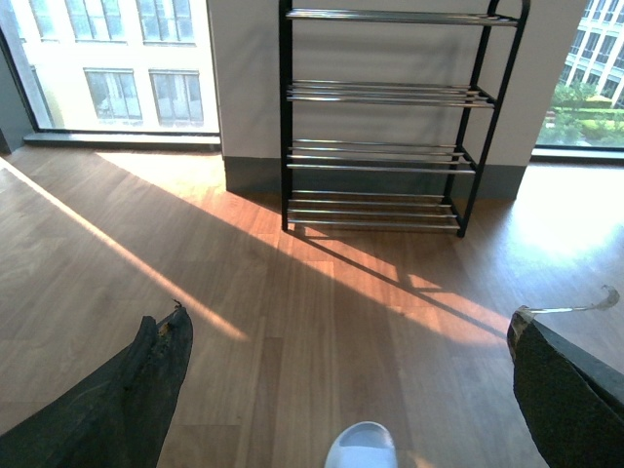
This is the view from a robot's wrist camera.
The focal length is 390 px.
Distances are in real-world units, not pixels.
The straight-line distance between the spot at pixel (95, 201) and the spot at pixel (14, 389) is 0.647m.
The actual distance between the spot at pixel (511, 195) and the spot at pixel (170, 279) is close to 1.072m.
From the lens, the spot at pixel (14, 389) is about 0.640m away.
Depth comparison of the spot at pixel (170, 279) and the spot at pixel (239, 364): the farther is the spot at pixel (170, 279).
